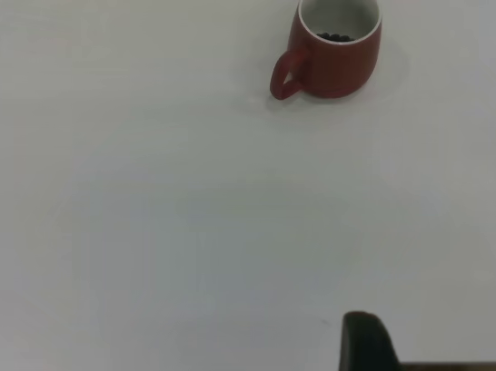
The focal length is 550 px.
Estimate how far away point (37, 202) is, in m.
0.56
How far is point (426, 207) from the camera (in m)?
0.54
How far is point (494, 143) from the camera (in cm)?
56.4
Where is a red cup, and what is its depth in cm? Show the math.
Pixel: (332, 50)
Edge pixels: (287, 49), (379, 49)
Apparent size = 379 - 287 = 92 px
Physical size: about 8.9 cm
Depth = focal length * physical size / apparent size = 550 * 8.9 / 92 = 53.2 cm
